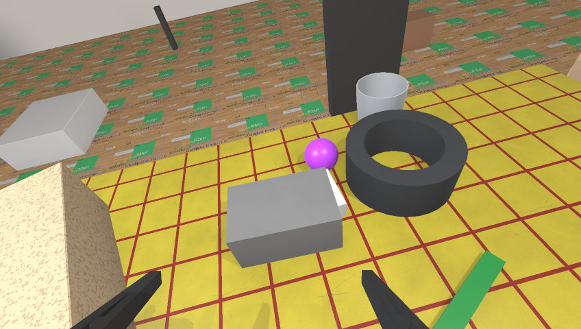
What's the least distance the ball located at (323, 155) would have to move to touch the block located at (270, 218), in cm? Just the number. 3
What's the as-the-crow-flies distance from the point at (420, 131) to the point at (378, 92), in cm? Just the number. 11
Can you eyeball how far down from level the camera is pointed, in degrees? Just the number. 45
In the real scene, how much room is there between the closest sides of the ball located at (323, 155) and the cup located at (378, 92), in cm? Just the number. 6
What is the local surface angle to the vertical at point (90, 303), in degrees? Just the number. 0
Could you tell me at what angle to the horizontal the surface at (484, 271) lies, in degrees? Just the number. 0
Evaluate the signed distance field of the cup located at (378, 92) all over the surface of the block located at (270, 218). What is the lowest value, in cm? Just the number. 12
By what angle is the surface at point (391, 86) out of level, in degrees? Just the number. 87
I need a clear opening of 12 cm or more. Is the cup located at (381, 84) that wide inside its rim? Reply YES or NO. NO.
